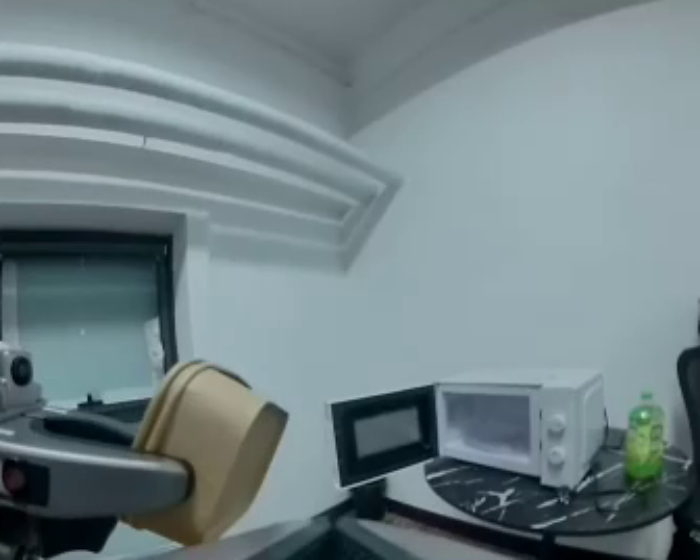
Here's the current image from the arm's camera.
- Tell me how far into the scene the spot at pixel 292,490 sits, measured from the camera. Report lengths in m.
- 1.40 m
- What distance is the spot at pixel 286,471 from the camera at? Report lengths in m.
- 1.42 m
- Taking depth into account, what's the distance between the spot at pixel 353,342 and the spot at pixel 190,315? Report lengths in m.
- 1.01 m
